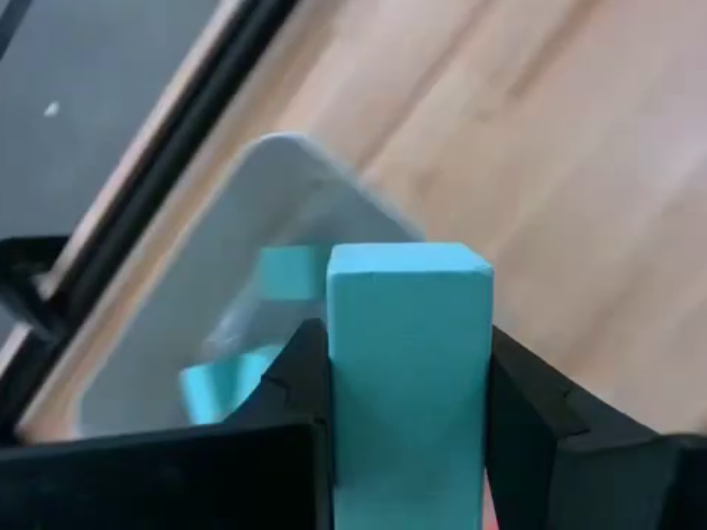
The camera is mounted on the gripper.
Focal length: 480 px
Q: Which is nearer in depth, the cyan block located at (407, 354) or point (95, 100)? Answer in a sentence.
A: Comparing the cyan block located at (407, 354) with point (95, 100), the nearer to the camera is the cyan block located at (407, 354).
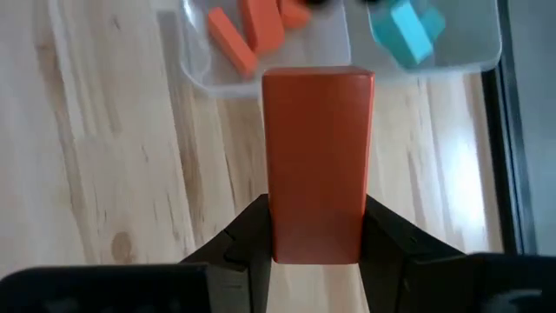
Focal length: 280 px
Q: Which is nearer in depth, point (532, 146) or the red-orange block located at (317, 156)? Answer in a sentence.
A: Comparing point (532, 146) with the red-orange block located at (317, 156), the nearer to the camera is the red-orange block located at (317, 156).
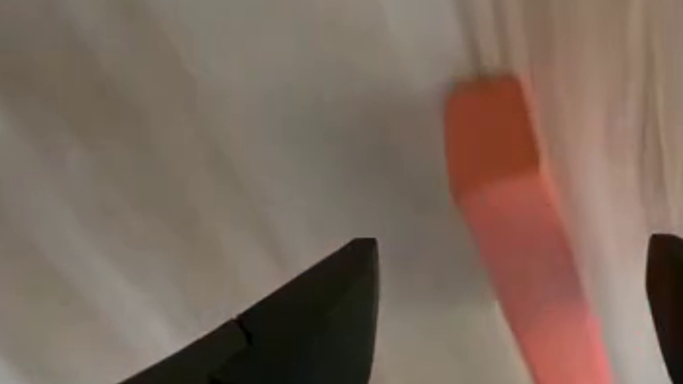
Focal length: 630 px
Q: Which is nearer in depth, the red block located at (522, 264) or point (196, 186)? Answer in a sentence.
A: Comparing the red block located at (522, 264) with point (196, 186), the nearer to the camera is the red block located at (522, 264).
